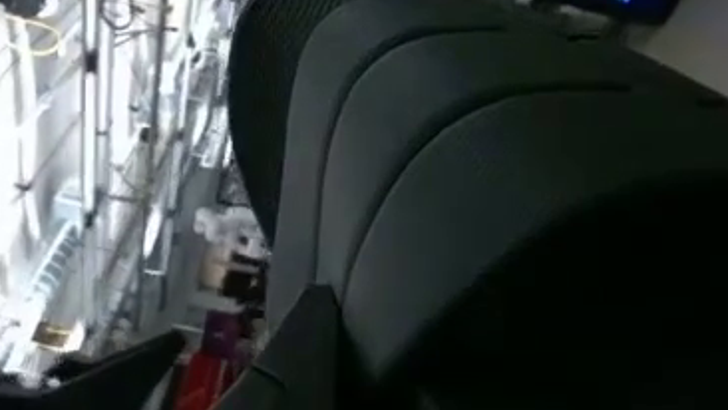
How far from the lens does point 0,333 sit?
4.125 m

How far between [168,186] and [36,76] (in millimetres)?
1453

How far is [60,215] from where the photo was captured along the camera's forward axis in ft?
15.974

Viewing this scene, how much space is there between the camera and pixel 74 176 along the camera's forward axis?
4.878 m

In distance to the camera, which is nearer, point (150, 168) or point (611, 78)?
point (611, 78)

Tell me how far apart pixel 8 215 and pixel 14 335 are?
0.851 metres

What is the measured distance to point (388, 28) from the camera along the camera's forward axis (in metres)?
0.120

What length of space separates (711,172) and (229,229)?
12.077ft

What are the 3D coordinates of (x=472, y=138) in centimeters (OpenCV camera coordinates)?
(1.4, -0.9, 8.8)

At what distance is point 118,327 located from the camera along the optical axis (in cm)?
514.3

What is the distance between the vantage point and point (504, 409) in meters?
0.066

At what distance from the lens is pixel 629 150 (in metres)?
0.081

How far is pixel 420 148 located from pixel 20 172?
16.292 feet

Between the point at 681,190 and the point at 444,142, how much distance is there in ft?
0.094

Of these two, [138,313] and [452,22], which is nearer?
[452,22]

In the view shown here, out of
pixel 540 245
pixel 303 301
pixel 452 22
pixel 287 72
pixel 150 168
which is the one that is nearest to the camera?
pixel 540 245

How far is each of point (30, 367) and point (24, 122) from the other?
182.4cm

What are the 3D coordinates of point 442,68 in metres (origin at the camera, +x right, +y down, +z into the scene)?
(0.012, -0.021, 0.101)

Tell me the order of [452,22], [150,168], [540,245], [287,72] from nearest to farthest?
[540,245] < [452,22] < [287,72] < [150,168]

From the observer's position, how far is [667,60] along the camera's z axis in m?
2.308

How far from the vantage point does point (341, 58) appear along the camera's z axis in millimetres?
124

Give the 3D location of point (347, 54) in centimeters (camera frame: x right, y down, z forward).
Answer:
(-0.4, -2.8, 12.3)

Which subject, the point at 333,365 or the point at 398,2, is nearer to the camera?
the point at 333,365
